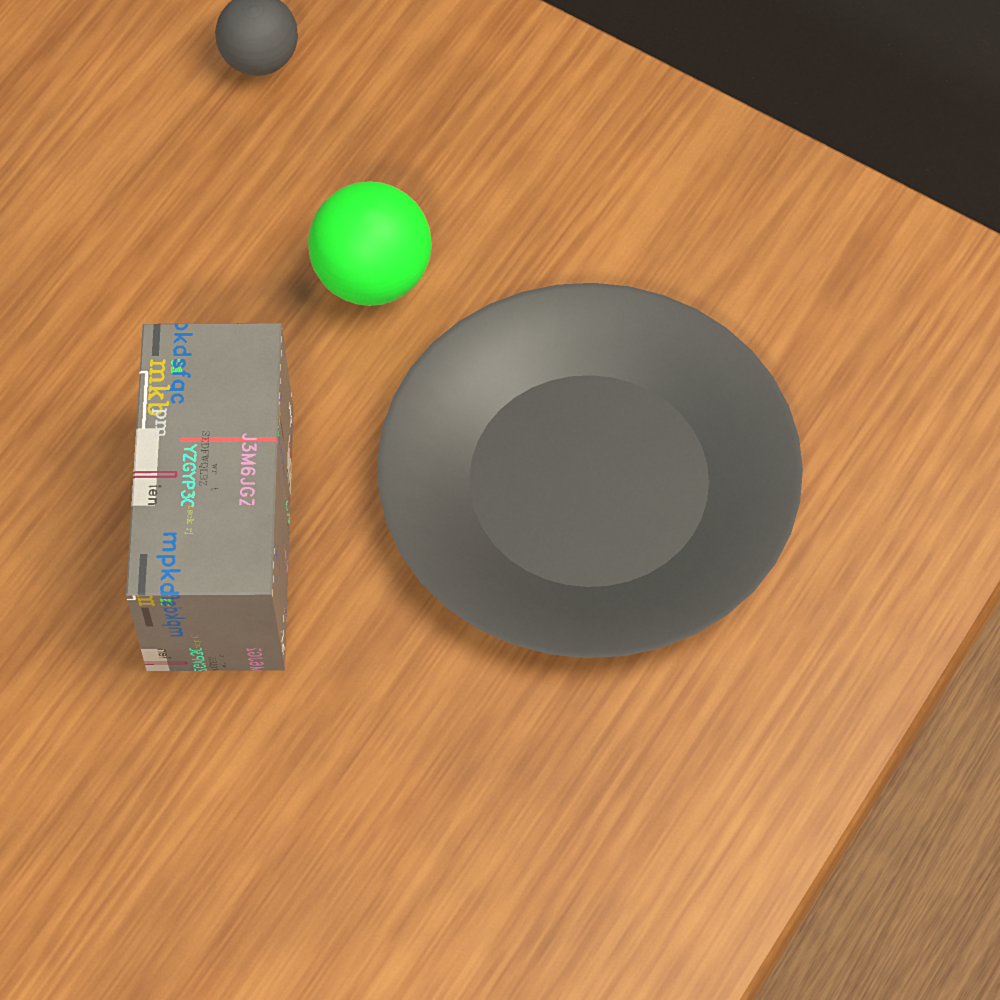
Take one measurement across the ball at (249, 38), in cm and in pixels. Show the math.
Physical size: about 3.9 cm
Edge pixels: (216, 38), (297, 38)
Size in the image = 297 - 216 = 81 px
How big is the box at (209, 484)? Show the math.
Physical size: about 15.1 cm
Edge pixels: (204, 670), (215, 323)
Size in the image = sqrt((215 - 204)^2 + (670 - 323)^2) = 347 px
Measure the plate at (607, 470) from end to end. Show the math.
Physical size: about 18.9 cm
Edge pixels: (378, 470), (802, 470)
Size in the image = 802 - 378 = 424 px
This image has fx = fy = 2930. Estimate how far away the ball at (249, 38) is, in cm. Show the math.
Distance from the camera = focal length * physical size / size in the image = 2930 * 3.9 / 81 = 141.1 cm
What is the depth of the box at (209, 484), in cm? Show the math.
Distance from the camera = focal length * physical size / size in the image = 2930 * 15.1 / 347 = 127.5 cm
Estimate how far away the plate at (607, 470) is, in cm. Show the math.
Distance from the camera = focal length * physical size / size in the image = 2930 * 18.9 / 424 = 130.6 cm
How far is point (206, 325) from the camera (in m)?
1.270
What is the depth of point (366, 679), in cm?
127.7
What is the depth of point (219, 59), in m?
1.430
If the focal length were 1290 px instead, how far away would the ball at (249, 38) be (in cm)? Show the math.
Distance from the camera = focal length * physical size / size in the image = 1290 * 3.9 / 81 = 62.1 cm
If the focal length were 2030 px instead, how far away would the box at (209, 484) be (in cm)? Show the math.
Distance from the camera = focal length * physical size / size in the image = 2030 * 15.1 / 347 = 88.3 cm
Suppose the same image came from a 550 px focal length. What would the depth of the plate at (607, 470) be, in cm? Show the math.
Distance from the camera = focal length * physical size / size in the image = 550 * 18.9 / 424 = 24.5 cm
